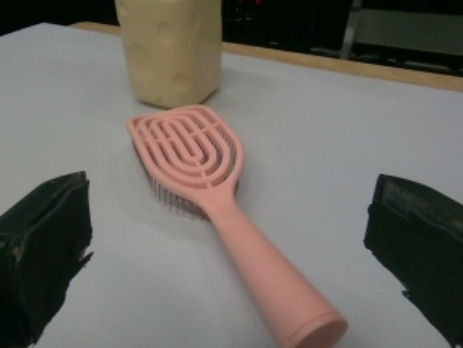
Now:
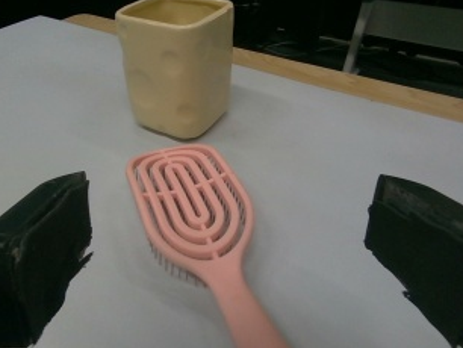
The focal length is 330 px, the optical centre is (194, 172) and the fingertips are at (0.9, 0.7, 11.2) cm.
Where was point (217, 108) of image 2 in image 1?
[209, 81]
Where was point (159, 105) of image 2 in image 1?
[156, 76]
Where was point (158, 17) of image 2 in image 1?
out of view
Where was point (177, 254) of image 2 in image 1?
[174, 184]
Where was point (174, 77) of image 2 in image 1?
[169, 47]
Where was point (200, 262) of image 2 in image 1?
[195, 190]
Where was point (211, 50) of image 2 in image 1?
[201, 23]
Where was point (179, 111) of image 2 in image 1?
[174, 80]
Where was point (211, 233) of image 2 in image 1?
[205, 168]
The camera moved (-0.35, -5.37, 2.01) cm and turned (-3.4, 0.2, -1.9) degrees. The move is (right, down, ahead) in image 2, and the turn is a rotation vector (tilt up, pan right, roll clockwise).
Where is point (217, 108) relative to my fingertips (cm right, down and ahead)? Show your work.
Match in image 1: (209, 81)
Lens distortion: small
With the camera's turn undone = (209, 81) rotated by (3.4, -0.2, 1.9) degrees = (212, 60)
Disparity in y = 60 − 108 = -48 px
Pixels from centre = 60 − 172 = -112 px
Depth = (focal length × move down − pixels from centre × move ahead) / disparity = (330 × (-5.37) − (-112) × 2.01) / (-48) = (-1772.1 − (-225.12)) / (-48) = -1546.98 / (-48) = 32.2 cm
Right of the camera = (x − centre x) × depth / focal length = (217 − 194) × 32.2 / 330 = 2.2 cm
Down from the camera = (y − centre y) × depth / focal length = (108 − 172) × 32.2 / 330 = -6.2 cm
From the fingertips = (right, down, depth) − fingertips = (2.2, -6.2, 32.2) − (0.9, 0.7, 11.2) = (1.3, -6.9, 21.0) cm
Between the fingers? no
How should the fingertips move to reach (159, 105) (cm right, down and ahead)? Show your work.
Match in image 1: (156, 76)
Lens distortion: small
With the camera's turn undone = (156, 76) rotated by (3.4, -0.2, 1.9) degrees = (158, 53)
Disparity in y = 53 − 105 = -52 px
Pixels from centre = 53 − 172 = -119 px
Depth = (focal length × move down − pixels from centre × move ahead) / disparity = (330 × (-5.37) − (-119) × 2.01) / (-52) = (-1772.1 − (-239.19)) / (-52) = -1532.91 / (-52) = 29.5 cm
Right of the camera = (x − centre x) × depth / focal length = (159 − 194) × 29.5 / 330 = -3.1 cm
Down from the camera = (y − centre y) × depth / focal length = (105 − 172) × 29.5 / 330 = -6.0 cm
From the fingertips = (right, down, depth) − fingertips = (-3.1, -6.0, 29.5) − (0.9, 0.7, 11.2) = (-4.0, -6.7, 18.3) cm
Between the fingers? no
